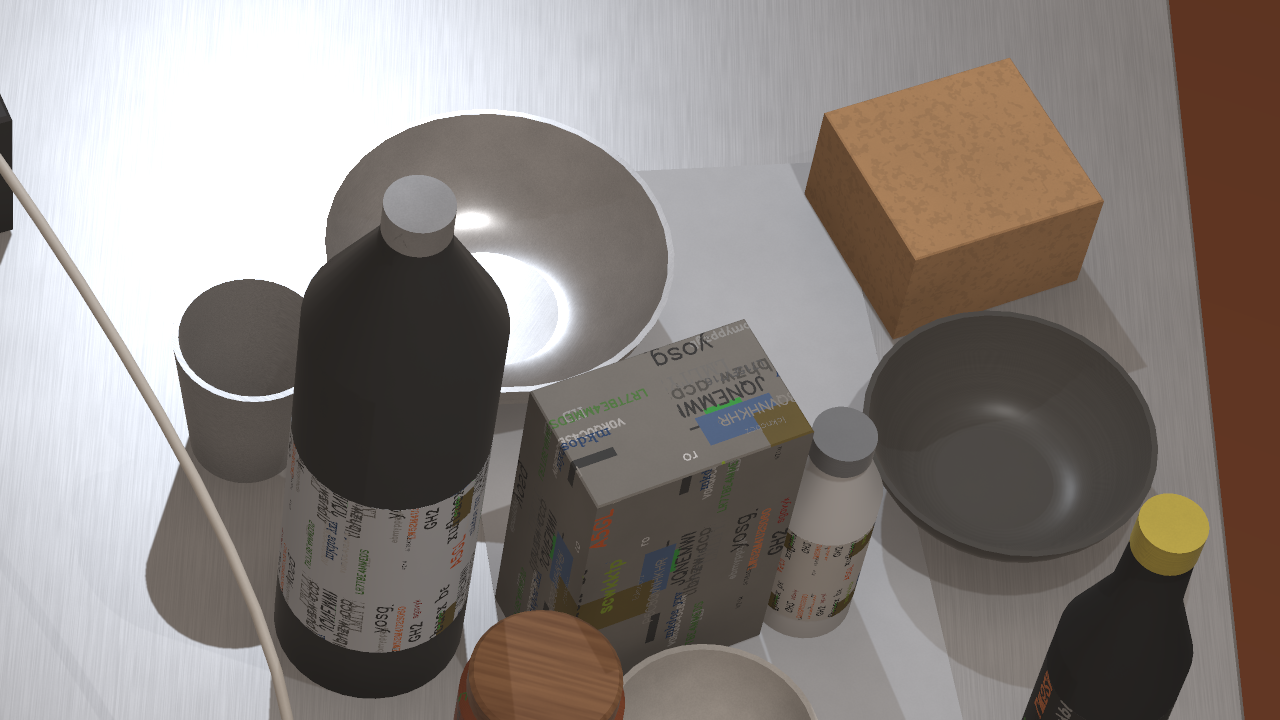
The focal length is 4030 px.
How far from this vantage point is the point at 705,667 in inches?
72.79

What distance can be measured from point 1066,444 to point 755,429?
0.268 meters

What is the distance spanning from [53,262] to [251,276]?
141 millimetres

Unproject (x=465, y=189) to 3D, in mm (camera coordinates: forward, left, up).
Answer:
(2008, 87, 85)

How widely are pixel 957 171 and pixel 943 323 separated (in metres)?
0.081

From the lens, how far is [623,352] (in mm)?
1917

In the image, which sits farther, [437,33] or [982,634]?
[437,33]

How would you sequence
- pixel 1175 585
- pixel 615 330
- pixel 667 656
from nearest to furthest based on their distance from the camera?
pixel 1175 585 < pixel 667 656 < pixel 615 330

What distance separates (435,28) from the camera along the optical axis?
2.093 metres

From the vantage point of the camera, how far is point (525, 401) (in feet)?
6.278

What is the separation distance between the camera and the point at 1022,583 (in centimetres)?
193.2

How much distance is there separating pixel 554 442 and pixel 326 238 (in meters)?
0.241

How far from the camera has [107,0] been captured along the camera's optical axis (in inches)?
81.79

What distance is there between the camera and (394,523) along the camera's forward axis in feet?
5.690

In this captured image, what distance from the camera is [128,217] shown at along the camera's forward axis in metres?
1.996

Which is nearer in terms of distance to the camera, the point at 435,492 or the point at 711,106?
the point at 435,492

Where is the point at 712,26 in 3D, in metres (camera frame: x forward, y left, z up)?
(2.117, -0.038, 0.175)
